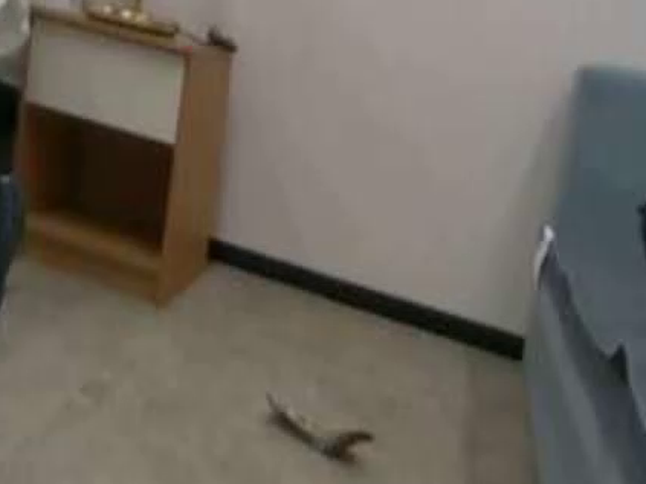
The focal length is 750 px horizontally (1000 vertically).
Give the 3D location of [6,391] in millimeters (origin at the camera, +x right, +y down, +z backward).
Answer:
(-505, 179, -1159)

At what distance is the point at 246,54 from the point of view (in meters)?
1.927

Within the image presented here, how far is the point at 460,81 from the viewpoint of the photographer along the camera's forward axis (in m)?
1.847

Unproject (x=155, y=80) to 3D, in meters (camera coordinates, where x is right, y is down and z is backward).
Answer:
(-0.358, -0.259, -1.551)

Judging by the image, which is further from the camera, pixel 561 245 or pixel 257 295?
pixel 257 295

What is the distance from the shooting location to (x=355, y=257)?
1.930 metres

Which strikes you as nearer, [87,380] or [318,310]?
[87,380]

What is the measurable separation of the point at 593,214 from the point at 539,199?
0.587ft

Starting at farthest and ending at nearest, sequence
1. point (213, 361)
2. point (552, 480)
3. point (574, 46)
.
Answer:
point (574, 46) > point (213, 361) > point (552, 480)

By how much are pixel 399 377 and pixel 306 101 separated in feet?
1.981

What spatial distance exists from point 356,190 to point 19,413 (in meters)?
1.012

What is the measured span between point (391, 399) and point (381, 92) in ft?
2.066

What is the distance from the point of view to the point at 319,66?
189.9cm

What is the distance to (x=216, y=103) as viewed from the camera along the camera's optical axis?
1.785 metres

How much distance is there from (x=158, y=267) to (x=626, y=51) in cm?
114.2

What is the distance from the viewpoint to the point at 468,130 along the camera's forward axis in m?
1.856

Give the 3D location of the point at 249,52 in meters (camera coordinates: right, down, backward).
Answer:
(-0.194, -0.373, -1.925)

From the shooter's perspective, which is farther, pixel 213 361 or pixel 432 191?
pixel 432 191

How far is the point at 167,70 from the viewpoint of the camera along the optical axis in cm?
154.6

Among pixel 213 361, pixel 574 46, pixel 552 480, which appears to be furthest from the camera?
pixel 574 46

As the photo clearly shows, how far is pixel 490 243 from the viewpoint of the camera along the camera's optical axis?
1875 mm

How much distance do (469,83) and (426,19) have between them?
0.519ft

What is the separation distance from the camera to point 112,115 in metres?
1.572
